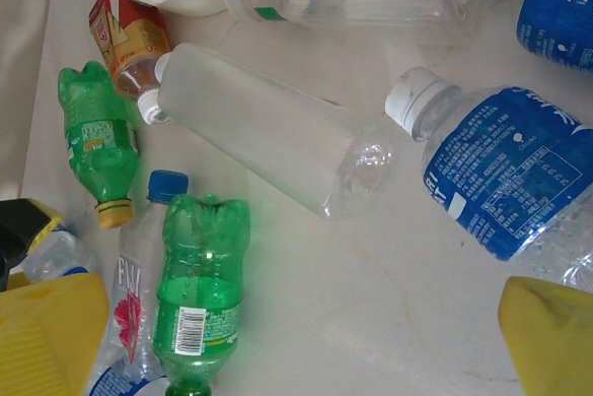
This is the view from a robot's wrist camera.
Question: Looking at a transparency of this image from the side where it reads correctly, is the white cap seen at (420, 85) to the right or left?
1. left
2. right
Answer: 2. right

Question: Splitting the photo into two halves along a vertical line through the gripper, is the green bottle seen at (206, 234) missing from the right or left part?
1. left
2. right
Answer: 2. right

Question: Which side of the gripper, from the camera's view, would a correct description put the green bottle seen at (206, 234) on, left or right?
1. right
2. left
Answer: 2. left

